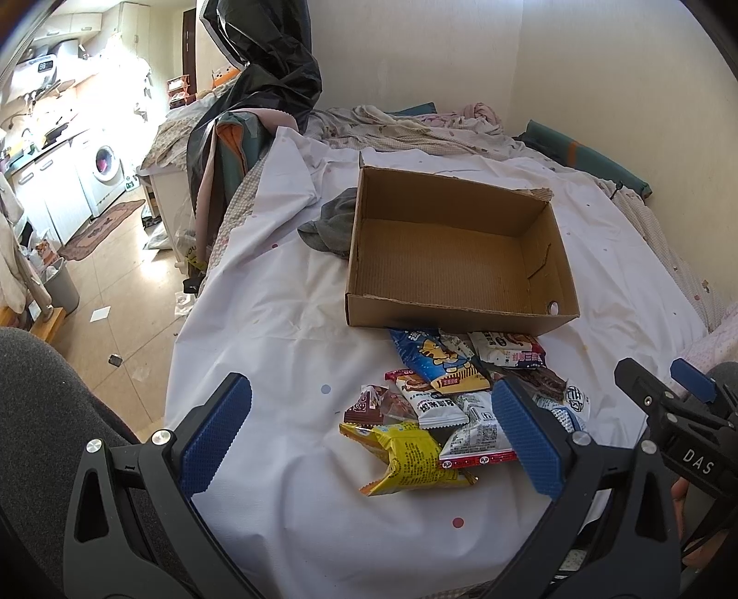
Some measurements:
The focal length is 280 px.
[request] How far is the yellow crumpled packet at pixel 406,456 located from the white dotted bedsheet at pixel 286,295, in mm?
[reply] 272 millimeters
[request] Out of the yellow crumpled packet at pixel 406,456 and the white dotted bedsheet at pixel 286,295, which one is the farther away?
[reply] the white dotted bedsheet
[request] Which lies at the greater depth: the surface at 546,280 or the cartoon cat at pixel 438,359?
[reply] the surface at 546,280
[request] Check whether the distance from the camera to the surface at 388,136 is below 2200 millimeters. (yes/no)
[reply] yes
